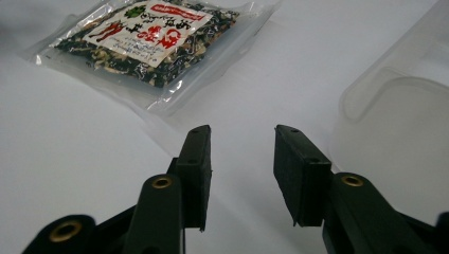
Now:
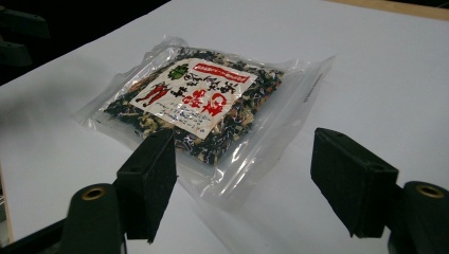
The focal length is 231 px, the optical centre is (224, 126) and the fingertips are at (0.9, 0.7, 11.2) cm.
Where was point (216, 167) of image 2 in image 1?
[165, 89]
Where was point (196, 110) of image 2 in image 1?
[150, 43]
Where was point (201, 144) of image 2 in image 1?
[153, 71]
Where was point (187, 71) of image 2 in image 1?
[145, 11]
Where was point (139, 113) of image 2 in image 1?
[92, 48]
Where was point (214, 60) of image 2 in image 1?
[172, 2]
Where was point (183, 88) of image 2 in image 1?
[139, 25]
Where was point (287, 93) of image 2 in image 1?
[239, 31]
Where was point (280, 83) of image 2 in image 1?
[234, 22]
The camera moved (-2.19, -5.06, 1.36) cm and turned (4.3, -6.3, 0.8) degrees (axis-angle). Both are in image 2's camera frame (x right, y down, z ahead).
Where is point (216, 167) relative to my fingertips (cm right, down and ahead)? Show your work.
In image 1: (165, 89)
Lens distortion: small
Without the rotation = (165, 89) rotated by (-4.3, 6.3, -0.8) degrees = (191, 108)
Shift in y = 108 - 167 = -59 px
Pixels from centre = 108 - 126 = -18 px
Depth = (focal length * move down - pixels from centre * move ahead) / shift = (231 * (-5.06) - (-18) * 1.36) / (-59) = (-1168.86 - (-24.48)) / (-59) = -1144.38 / (-59) = 19.4 cm
Right of the camera = (x - centre x) * depth / focal length = (216 - 224) * 19.4 / 231 = -0.7 cm
Down from the camera = (y - centre y) * depth / focal length = (167 - 126) * 19.4 / 231 = 3.4 cm
From the fingertips = (right, down, depth) - fingertips = (-0.7, 3.4, 19.4) - (0.9, 0.7, 11.2) = (-1.6, 2.7, 8.2) cm
Between the fingers? no
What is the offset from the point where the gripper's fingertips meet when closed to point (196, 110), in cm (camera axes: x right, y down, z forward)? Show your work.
In image 1: (150, 43)
Lens distortion: small
Without the rotation = (150, 43) rotated by (-4.3, 6.3, -0.8) degrees = (178, 65)
Shift in y = 65 - 110 = -45 px
Pixels from centre = 65 - 126 = -61 px
Depth = (focal length * move down - pixels from centre * move ahead) / shift = (231 * (-5.06) - (-61) * 1.36) / (-45) = (-1168.86 - (-82.96)) / (-45) = -1085.9 / (-45) = 24.1 cm
Right of the camera = (x - centre x) * depth / focal length = (196 - 224) * 24.1 / 231 = -2.9 cm
Down from the camera = (y - centre y) * depth / focal length = (110 - 126) * 24.1 / 231 = -1.7 cm
From the fingertips = (right, down, depth) - fingertips = (-2.9, -1.7, 24.1) - (0.9, 0.7, 11.2) = (-3.8, -2.4, 12.9) cm
Between the fingers? no
